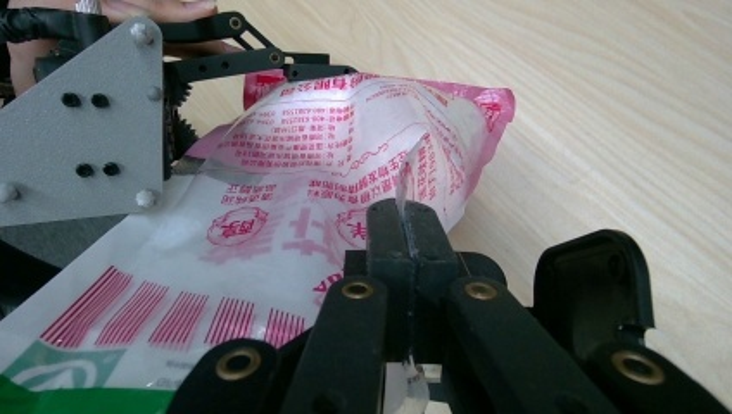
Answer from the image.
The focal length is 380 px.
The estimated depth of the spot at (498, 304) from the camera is 2.6 in.
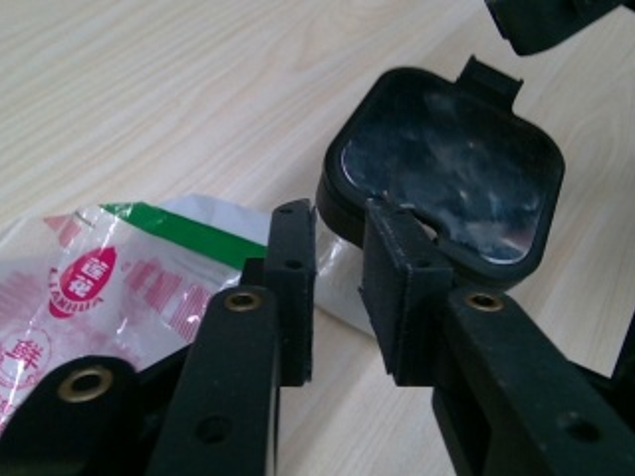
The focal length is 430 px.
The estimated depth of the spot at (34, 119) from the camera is 8.9 in.
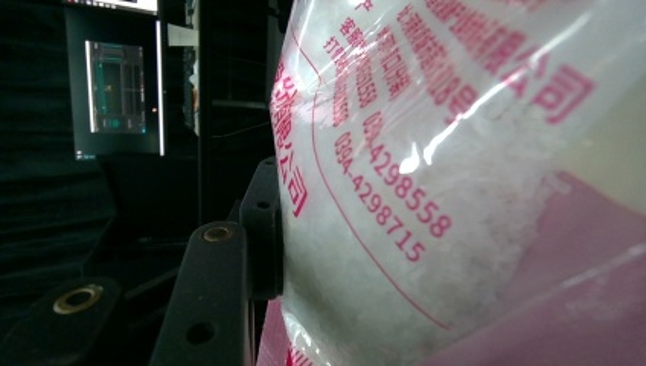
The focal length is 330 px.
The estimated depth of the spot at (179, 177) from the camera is 70.8 in.
